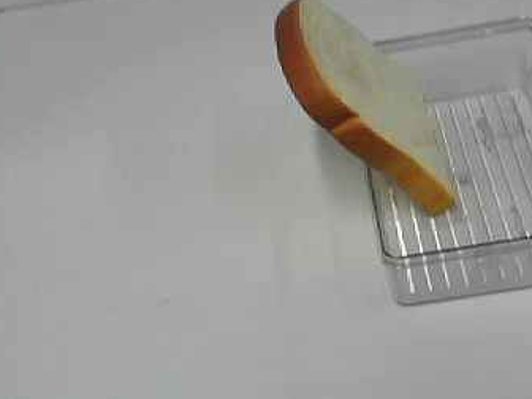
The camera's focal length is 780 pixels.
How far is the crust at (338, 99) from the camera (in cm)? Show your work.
True size ≈ 13.7 cm
Endpoints: (276, 19), (420, 204)
Size in pixels = √((420 - 276)² + (204 - 19)²) = 234 px
Distance from the camera = focal length · true size / size in pixels = 780 · 13.7 / 234 = 45.7 cm
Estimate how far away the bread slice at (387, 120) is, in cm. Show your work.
True size ≈ 14.7 cm
Endpoints: (277, 20), (454, 181)
Size in pixels = √((454 - 277)² + (181 - 20)²) = 239 px
Distance from the camera = focal length · true size / size in pixels = 780 · 14.7 / 239 = 48.0 cm
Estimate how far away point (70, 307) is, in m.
0.49
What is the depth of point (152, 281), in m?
0.49
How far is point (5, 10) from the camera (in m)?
0.68
